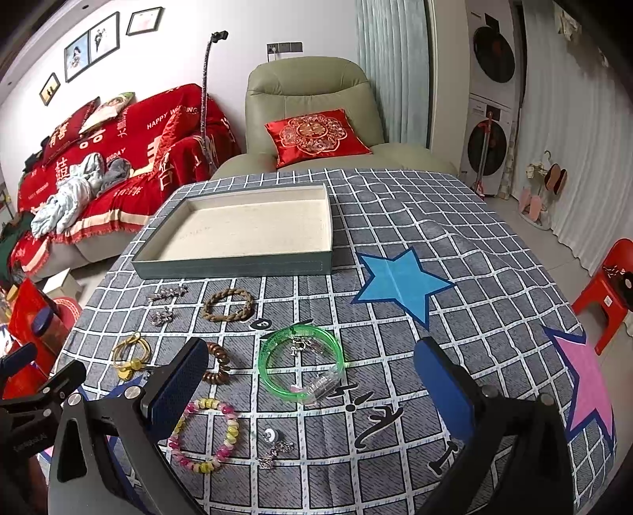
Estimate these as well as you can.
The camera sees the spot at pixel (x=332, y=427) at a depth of 6.4 inches.
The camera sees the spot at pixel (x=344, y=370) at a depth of 7.9 inches.
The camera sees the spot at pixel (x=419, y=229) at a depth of 14.0 inches.
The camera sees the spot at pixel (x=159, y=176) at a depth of 33.5 inches.
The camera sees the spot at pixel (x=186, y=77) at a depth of 46.0 inches.
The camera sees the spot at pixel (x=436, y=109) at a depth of 37.5 inches.
